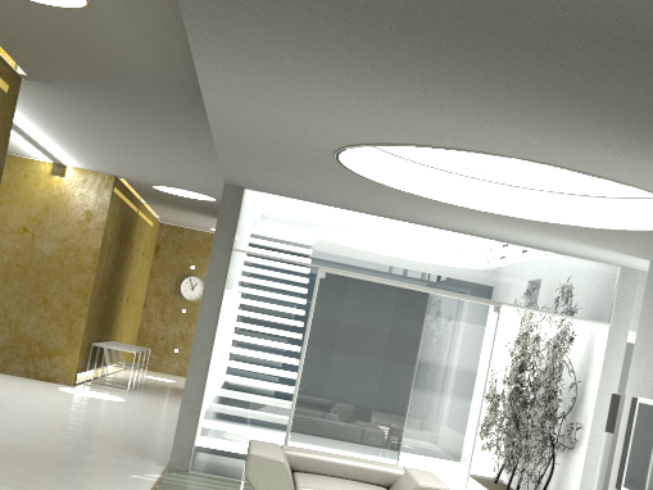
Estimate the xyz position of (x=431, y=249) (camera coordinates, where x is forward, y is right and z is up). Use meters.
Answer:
(10.85, 1.01, -0.04)

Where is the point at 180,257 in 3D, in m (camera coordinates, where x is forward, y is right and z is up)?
(25.75, -3.25, -0.29)

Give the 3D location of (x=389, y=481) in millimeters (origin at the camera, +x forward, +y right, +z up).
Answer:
(8664, 483, -1824)

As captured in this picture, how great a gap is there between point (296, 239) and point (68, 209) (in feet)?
25.9

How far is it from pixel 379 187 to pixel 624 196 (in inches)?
74.7

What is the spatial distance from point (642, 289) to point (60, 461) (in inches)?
223

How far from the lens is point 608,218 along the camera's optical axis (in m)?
8.61

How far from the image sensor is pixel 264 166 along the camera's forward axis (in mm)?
9076

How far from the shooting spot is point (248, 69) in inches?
228

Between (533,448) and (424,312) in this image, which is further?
(533,448)

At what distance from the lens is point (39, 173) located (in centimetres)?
1779

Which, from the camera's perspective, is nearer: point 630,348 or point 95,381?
point 630,348

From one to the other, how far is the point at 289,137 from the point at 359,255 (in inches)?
135

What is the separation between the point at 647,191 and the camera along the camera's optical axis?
22.2 feet

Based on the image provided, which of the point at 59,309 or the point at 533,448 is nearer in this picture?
the point at 533,448

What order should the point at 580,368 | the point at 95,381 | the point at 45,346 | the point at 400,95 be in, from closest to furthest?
the point at 400,95, the point at 580,368, the point at 45,346, the point at 95,381

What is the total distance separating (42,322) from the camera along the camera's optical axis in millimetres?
17631

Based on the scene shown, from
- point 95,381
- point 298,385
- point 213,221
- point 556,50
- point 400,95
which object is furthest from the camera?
point 213,221

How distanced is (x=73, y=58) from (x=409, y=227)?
134 inches

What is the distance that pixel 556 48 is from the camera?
4304 mm

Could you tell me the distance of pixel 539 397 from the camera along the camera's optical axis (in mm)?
12028

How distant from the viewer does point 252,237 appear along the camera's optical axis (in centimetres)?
1076

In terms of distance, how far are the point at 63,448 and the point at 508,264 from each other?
4523 mm
